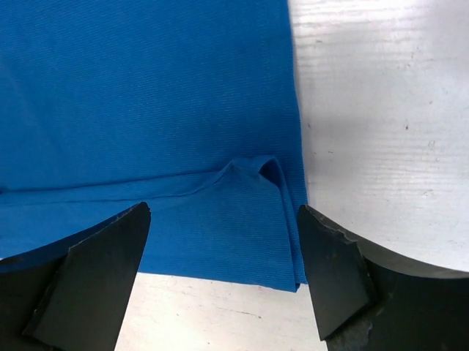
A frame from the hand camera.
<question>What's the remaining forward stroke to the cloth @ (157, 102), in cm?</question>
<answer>9.1</answer>
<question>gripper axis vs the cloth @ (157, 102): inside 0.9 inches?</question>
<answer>no</answer>
